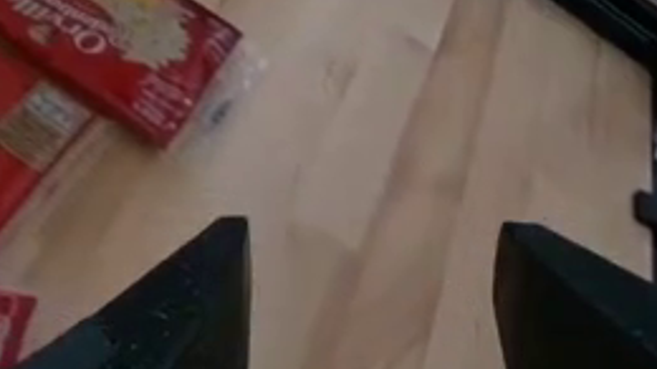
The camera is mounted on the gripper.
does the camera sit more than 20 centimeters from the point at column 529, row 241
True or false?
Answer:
false
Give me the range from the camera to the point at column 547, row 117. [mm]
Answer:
That's 599 millimeters.
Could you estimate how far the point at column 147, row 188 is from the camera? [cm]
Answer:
Somewhere near 38.8 centimeters.
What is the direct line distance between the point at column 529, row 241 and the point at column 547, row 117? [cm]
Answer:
Close to 52.1 centimeters.
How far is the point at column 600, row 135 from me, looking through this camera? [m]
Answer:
I'd estimate 0.626 meters.
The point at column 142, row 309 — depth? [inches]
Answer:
It's 3.1 inches away.
